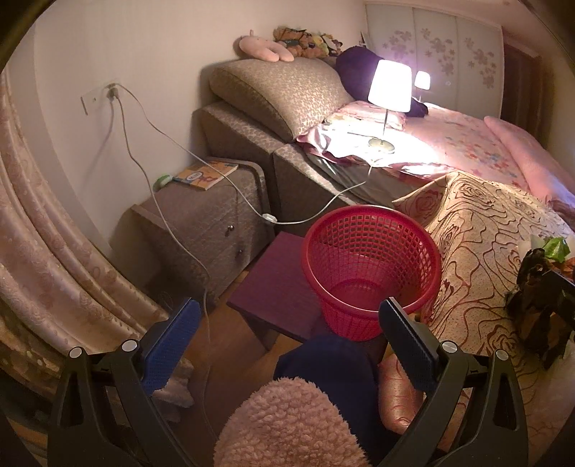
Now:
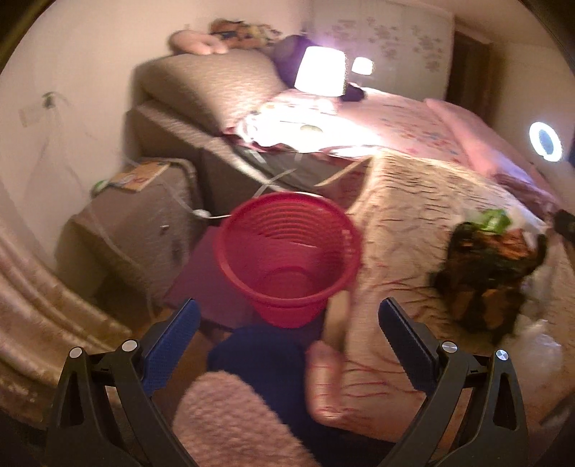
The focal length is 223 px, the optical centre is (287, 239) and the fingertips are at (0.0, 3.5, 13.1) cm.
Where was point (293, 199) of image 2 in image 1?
[375, 213]
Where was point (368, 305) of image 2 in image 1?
[452, 321]
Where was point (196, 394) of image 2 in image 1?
[267, 400]
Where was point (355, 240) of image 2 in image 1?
[434, 259]
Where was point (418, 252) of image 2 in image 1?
[494, 275]
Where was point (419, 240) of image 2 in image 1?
[494, 263]
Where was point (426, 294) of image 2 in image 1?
[499, 314]
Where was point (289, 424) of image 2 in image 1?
[356, 434]
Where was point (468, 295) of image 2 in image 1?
[534, 317]
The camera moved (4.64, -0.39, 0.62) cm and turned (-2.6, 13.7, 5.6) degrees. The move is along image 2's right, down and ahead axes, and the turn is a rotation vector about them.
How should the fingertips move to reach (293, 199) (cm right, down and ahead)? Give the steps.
Match in image 1: (375, 213)
Lens distortion: too large to triangulate
Depth: about 37.9 cm
Right of the camera = (x - centre x) * depth / focal length = (293 - 287) * 37.9 / 223 = 1.0 cm
Down from the camera = (y - centre y) * depth / focal length = (199 - 239) * 37.9 / 223 = -6.8 cm
From the fingertips = (right, down, depth) - fingertips = (1.0, -6.8, 37.9) - (0.0, 3.5, 13.1) = (1.0, -10.3, 24.8) cm
Between the fingers? no
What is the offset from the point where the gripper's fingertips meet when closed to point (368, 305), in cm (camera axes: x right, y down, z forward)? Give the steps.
Match in image 1: (452, 321)
Lens distortion: too large to triangulate
Depth: about 18.1 cm
Right of the camera: about 7.1 cm
Down from the camera: about 5.9 cm
From the fingertips = (right, down, depth) - fingertips = (7.1, 5.9, 18.1) - (0.0, 3.5, 13.1) = (7.1, 2.4, 5.0) cm
Between the fingers? no
